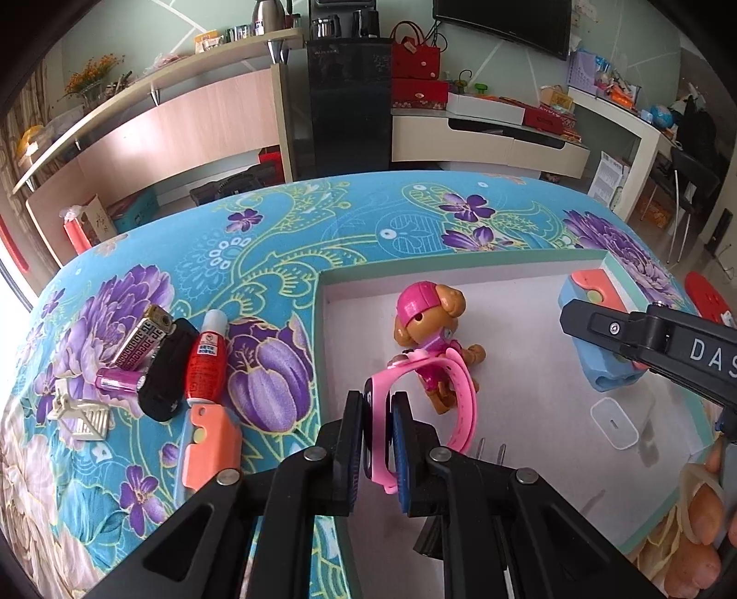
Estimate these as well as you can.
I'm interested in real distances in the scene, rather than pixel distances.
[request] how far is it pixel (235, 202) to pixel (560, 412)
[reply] 38.4 cm
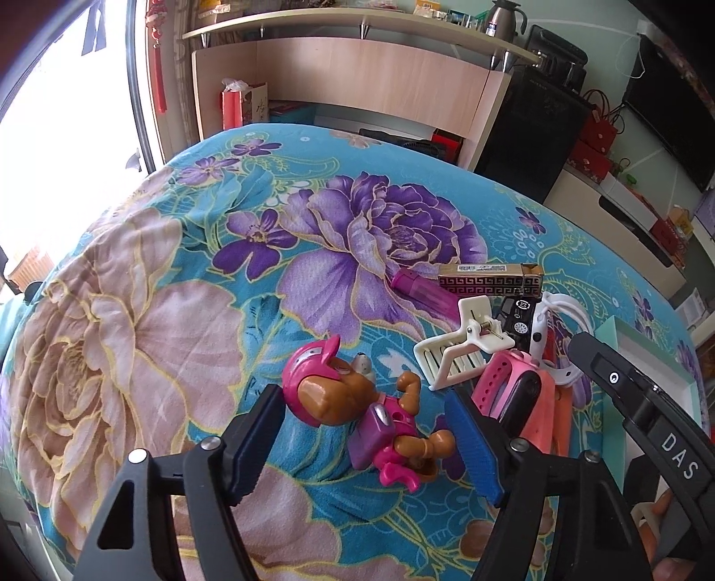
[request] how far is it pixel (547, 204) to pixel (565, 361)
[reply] 124.2 cm
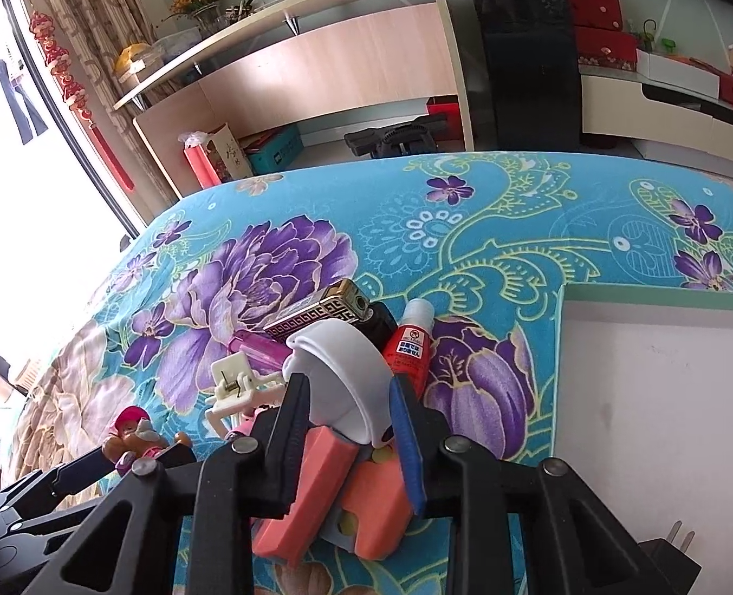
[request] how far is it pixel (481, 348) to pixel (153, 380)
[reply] 25.4 cm
